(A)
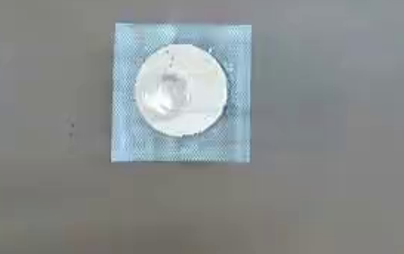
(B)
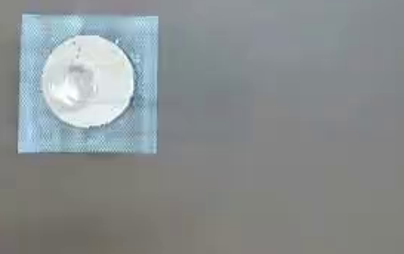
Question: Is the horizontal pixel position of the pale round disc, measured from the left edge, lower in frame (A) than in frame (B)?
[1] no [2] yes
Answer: 1

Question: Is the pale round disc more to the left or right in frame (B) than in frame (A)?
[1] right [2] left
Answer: 2

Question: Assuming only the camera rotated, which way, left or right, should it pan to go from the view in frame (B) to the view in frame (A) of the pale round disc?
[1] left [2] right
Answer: 1

